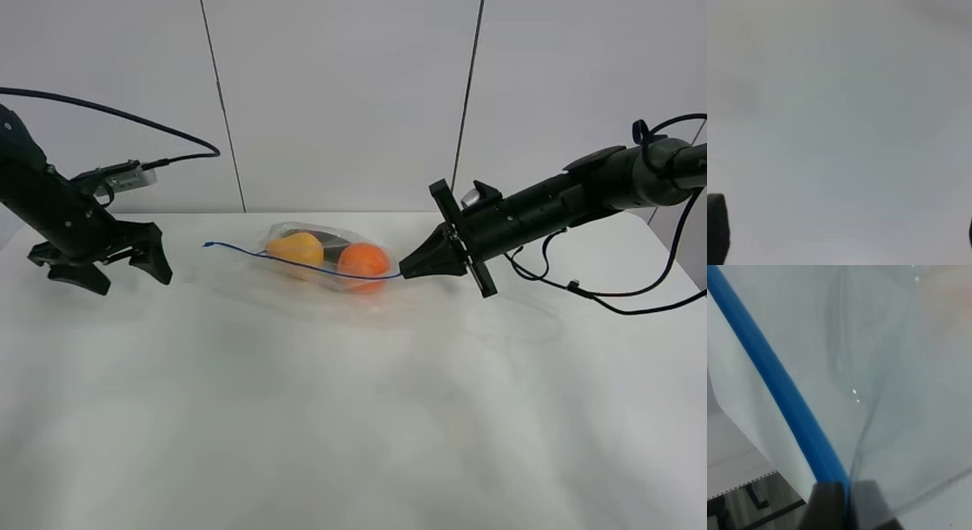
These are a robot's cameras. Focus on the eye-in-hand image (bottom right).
- Q: distance between the spot at x=853, y=493 and the spot at x=839, y=487 in cm? Answer in a sentence.
- It's about 0.4 cm.
- Q: distance between the spot at x=806, y=490 and the spot at x=960, y=481 in cm? Answer in a sentence.
- It's about 27.5 cm.
- Q: distance between the spot at x=950, y=521 and the spot at x=831, y=502 in cm? Answer in a sentence.
- It's about 24.4 cm.
- Could you estimate how far the spot at x=853, y=493 is from the camera in cm? Answer in a sentence.
- It's 10.8 cm away.
